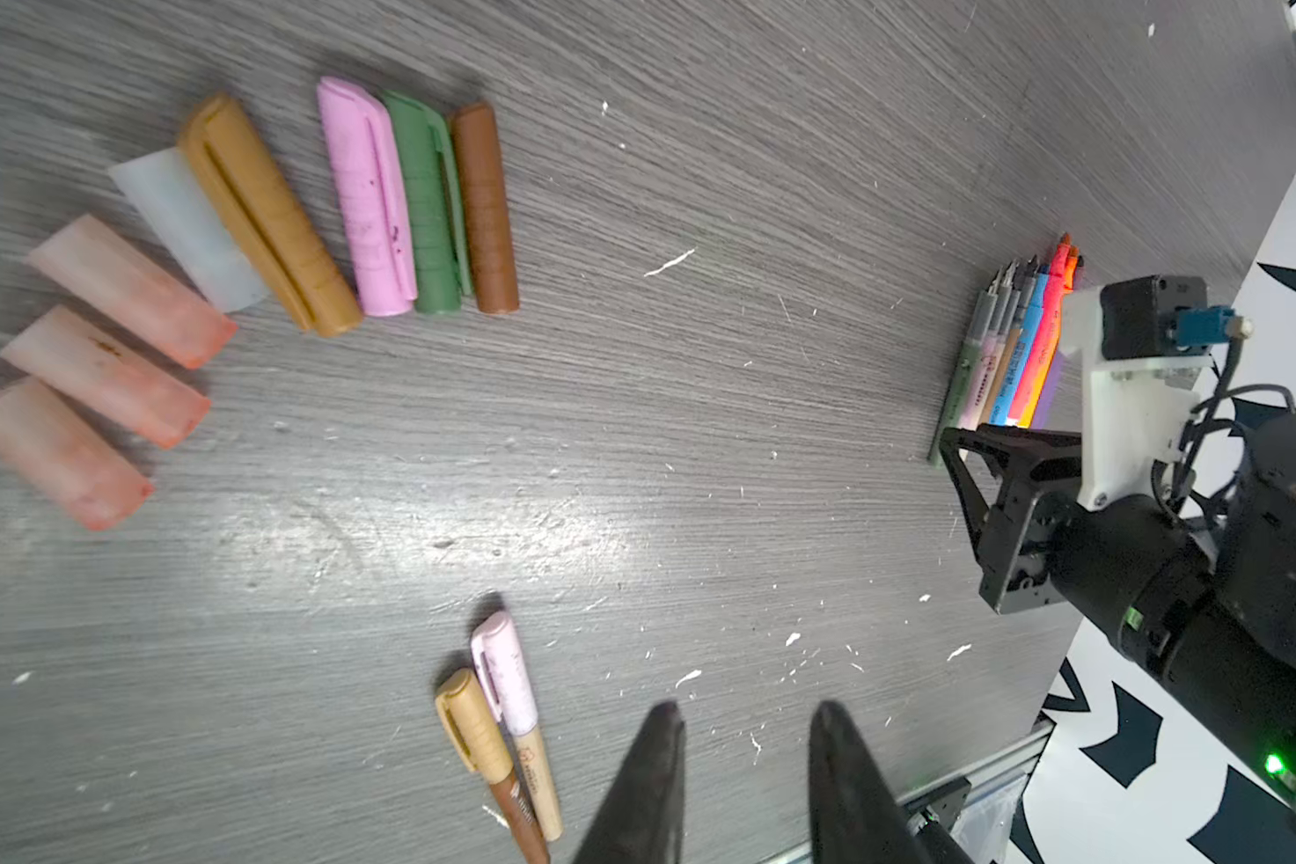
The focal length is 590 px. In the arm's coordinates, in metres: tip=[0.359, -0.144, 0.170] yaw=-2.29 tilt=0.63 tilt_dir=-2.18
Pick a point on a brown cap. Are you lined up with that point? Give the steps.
Brown cap: pixel (472, 121)
Spot straight below the gripper: (482, 410)
Gap right in the image ~ 0.008 m
Gap up in the image ~ 0.088 m
Image right, in the arm's axes = (cos(yaw), sin(yaw)) = (cos(-2.29), sin(-2.29)) = (-0.659, -0.752)
Image up, in the arm's axes = (-sin(yaw), cos(yaw)) = (0.752, -0.659)
Move = gap right * image right + gap up * image up = 0.008 * (-0.659, -0.752) + 0.088 * (0.752, -0.659) = (0.061, -0.064) m
New position = tip + move = (0.359, -0.144) + (0.061, -0.064) = (0.420, -0.208) m
Length of the move = sqrt(0.061**2 + (-0.064)**2) = 0.088 m
Lined up (within 0.02 m)? 0.088 >= 0.02, so no
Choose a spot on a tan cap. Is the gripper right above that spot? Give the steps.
Tan cap: pixel (466, 715)
Spot straight below the gripper: (482, 410)
Gap right in the image ~ -0.027 m
Gap up in the image ~ -0.117 m
Image right, in the arm's axes = (cos(yaw), sin(yaw)) = (cos(-2.29), sin(-2.29)) = (-0.659, -0.752)
Image up, in the arm's axes = (-sin(yaw), cos(yaw)) = (0.752, -0.659)
Move = gap right * image right + gap up * image up = -0.027 * (-0.659, -0.752) + (-0.117) * (0.752, -0.659) = (-0.070, 0.097) m
New position = tip + move = (0.359, -0.144) + (-0.070, 0.097) = (0.289, -0.047) m
Length of the move = sqrt((-0.070)**2 + 0.097**2) = 0.120 m
Lined up (within 0.02 m)? 0.120 >= 0.02, so no
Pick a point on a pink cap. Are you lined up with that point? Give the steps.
Pink cap: pixel (355, 117)
Spot straight below the gripper: (482, 410)
Gap right in the image ~ -0.021 m
Gap up in the image ~ 0.089 m
Image right, in the arm's axes = (cos(yaw), sin(yaw)) = (cos(-2.29), sin(-2.29)) = (-0.659, -0.752)
Image up, in the arm's axes = (-sin(yaw), cos(yaw)) = (0.752, -0.659)
Move = gap right * image right + gap up * image up = -0.021 * (-0.659, -0.752) + 0.089 * (0.752, -0.659) = (0.081, -0.043) m
New position = tip + move = (0.359, -0.144) + (0.081, -0.043) = (0.440, -0.187) m
Length of the move = sqrt(0.081**2 + (-0.043)**2) = 0.092 m
Lined up (within 0.02 m)? 0.092 >= 0.02, so no
